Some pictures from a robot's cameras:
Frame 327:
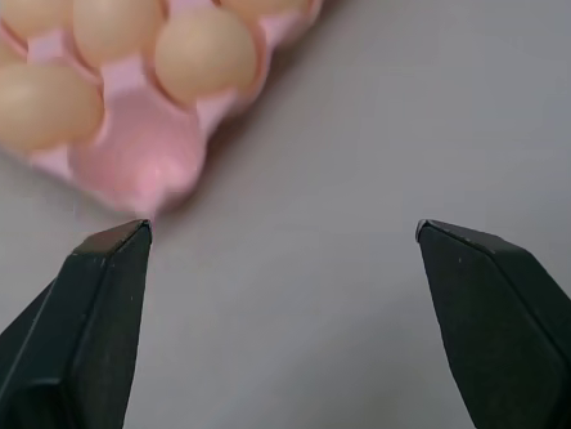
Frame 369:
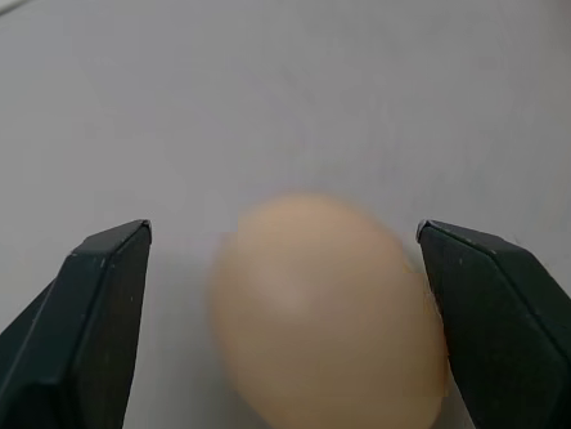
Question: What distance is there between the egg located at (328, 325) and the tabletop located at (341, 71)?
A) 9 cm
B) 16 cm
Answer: A

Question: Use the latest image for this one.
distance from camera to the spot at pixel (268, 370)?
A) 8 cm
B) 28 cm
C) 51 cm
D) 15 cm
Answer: A

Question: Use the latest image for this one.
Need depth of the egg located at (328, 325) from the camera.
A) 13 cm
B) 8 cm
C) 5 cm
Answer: B

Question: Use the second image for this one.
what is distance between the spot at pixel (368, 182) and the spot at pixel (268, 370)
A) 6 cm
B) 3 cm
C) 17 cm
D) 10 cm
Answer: A

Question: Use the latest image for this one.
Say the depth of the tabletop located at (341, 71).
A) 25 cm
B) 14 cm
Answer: B

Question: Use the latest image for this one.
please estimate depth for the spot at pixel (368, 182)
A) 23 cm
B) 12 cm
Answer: B

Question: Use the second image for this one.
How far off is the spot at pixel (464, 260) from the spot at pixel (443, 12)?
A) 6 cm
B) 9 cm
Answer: B

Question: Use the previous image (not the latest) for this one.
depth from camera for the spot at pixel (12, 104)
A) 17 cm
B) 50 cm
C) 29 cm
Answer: A

